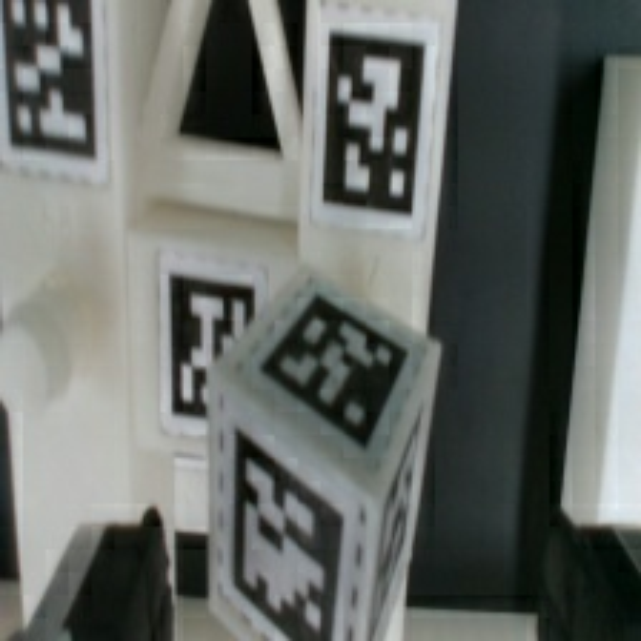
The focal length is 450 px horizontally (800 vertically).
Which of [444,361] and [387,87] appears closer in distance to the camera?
[387,87]

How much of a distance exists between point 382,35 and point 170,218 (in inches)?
2.10

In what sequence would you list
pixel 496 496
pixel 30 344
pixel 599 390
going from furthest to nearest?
pixel 496 496 > pixel 599 390 > pixel 30 344

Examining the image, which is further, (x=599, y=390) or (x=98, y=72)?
(x=599, y=390)

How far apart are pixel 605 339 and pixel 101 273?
0.183 metres

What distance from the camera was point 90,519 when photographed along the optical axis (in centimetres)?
11.4

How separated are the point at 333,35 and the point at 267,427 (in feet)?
0.163

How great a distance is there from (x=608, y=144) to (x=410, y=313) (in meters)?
0.127

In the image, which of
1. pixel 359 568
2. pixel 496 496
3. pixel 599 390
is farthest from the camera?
pixel 496 496

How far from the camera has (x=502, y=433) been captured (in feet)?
0.700

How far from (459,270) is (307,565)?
5.81 inches

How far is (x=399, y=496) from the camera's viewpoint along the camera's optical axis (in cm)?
7.4

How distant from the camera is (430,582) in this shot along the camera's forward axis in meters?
0.229

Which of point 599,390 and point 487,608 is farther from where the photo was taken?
point 487,608

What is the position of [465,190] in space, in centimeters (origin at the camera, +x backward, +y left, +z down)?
(-19.5, -6.0, -3.0)

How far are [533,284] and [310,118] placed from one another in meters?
0.142

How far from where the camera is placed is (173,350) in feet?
0.352

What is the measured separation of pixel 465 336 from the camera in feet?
0.676

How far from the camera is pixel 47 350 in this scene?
3.77 inches

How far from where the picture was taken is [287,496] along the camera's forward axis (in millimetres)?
71

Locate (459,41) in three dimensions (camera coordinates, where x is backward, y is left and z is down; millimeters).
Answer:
(-185, -55, -63)

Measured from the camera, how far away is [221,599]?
8.3cm

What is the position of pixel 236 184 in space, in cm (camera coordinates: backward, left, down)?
(-10.7, 2.1, -1.8)
